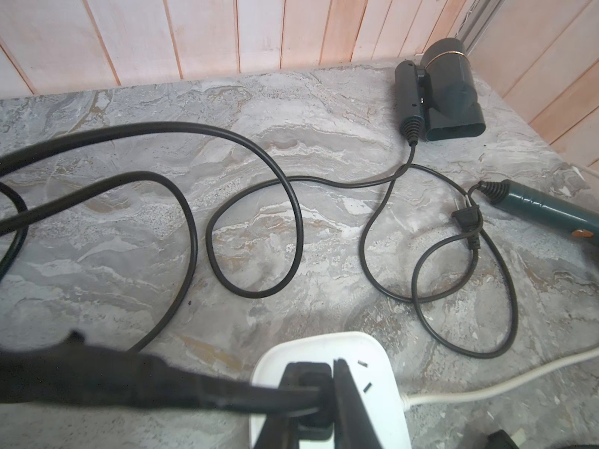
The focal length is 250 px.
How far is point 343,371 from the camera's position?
3.26 inches

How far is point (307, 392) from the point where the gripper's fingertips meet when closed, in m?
0.02

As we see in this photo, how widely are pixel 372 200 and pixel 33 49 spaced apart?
13.59 inches

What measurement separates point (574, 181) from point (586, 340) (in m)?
0.26

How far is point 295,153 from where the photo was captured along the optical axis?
0.936 ft

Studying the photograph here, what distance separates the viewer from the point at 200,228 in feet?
0.74

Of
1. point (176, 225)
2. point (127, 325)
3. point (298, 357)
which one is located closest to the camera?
point (298, 357)

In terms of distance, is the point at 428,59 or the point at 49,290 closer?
the point at 49,290

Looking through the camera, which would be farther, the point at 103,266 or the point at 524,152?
the point at 524,152

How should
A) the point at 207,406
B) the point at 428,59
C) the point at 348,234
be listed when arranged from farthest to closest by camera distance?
the point at 428,59, the point at 348,234, the point at 207,406

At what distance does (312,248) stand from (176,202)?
0.13 metres

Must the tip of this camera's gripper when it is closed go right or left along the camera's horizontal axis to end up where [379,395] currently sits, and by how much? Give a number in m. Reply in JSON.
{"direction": "right", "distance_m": 0.045}

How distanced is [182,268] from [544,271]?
384 millimetres

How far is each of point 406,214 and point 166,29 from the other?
0.32 m

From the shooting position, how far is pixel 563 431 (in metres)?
0.20

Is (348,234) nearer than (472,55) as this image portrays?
Yes

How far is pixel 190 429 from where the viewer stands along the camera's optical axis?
0.16 meters

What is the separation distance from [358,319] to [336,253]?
0.06 metres

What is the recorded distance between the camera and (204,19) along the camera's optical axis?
11.44 inches

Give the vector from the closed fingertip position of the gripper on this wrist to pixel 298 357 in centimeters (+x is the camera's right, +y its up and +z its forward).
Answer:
(-0.7, -2.8, 6.6)

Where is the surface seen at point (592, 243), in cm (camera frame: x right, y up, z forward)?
(35.7, -2.1, 28.1)

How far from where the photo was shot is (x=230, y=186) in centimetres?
25.0

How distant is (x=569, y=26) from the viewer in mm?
380

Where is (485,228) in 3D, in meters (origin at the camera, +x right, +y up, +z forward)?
(0.224, -0.004, 0.287)

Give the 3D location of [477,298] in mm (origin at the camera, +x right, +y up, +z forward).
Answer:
(179, -70, 241)

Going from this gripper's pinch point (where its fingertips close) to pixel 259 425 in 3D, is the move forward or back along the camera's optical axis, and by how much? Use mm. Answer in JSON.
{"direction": "forward", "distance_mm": 50}

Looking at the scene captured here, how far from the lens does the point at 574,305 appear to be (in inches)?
10.16
